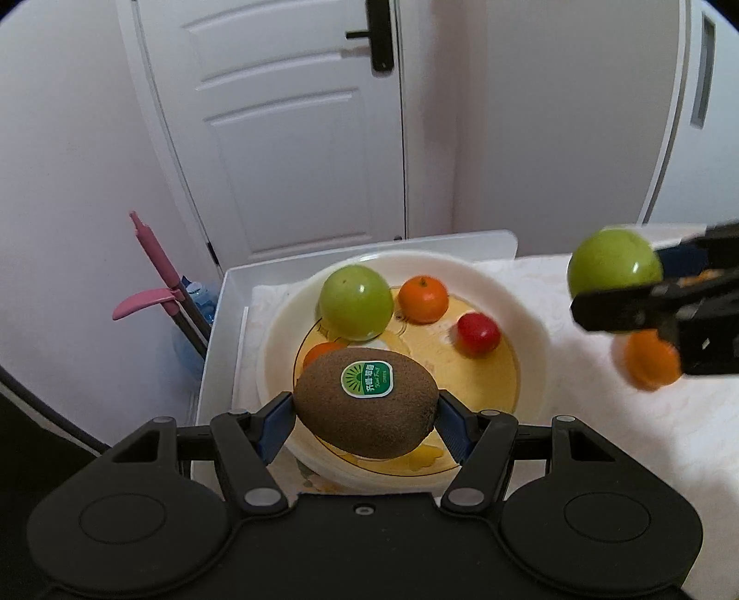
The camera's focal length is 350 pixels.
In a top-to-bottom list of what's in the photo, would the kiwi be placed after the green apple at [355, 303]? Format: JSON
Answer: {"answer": "yes"}
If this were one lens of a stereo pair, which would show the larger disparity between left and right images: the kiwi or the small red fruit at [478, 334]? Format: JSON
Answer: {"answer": "the kiwi"}
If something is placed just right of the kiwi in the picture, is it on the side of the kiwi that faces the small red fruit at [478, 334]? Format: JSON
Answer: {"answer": "yes"}
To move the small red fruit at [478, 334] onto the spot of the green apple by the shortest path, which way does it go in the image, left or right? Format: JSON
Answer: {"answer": "left"}
